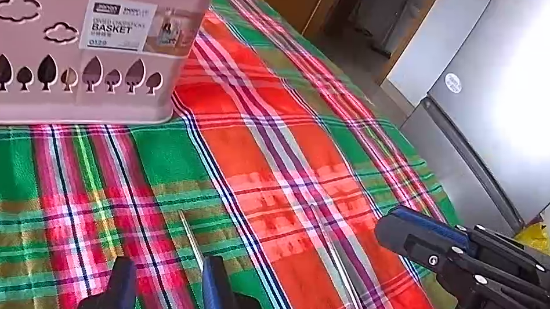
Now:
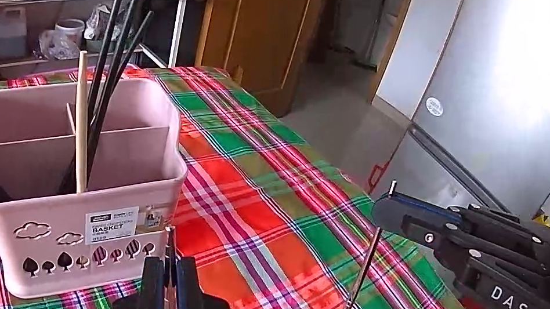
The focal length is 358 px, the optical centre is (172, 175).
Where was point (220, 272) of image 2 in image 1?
[234, 138]
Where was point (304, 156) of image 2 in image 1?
[328, 69]
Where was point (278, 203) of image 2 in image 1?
[301, 95]
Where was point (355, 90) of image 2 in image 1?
[366, 69]
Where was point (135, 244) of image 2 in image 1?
[139, 69]
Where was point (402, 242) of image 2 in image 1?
[427, 176]
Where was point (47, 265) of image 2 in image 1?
[24, 75]
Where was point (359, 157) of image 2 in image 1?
hidden
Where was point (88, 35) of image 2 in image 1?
out of view
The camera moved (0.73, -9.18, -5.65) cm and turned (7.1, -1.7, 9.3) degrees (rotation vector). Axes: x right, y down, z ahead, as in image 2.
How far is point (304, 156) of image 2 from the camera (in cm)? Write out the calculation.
Same point in image 1: (328, 69)
Lens distortion: too large to triangulate
Depth by eye ≈ 48.7 cm
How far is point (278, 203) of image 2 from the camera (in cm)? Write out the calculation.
Same point in image 1: (301, 95)
Lens distortion: too large to triangulate
Depth by eye ≈ 40.2 cm
